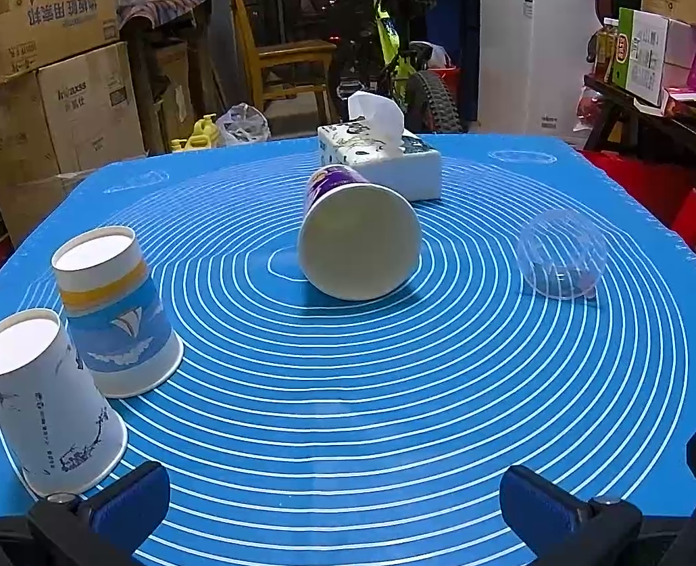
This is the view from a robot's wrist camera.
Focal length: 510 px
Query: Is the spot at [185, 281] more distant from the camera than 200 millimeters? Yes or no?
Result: Yes
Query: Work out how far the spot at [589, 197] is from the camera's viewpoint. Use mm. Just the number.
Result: 493
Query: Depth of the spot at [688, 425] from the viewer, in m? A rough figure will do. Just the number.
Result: 0.23
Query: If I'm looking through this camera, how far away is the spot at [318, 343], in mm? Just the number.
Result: 306
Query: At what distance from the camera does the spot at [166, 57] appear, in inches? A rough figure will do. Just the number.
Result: 60
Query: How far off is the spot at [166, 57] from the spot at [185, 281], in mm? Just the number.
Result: 1463
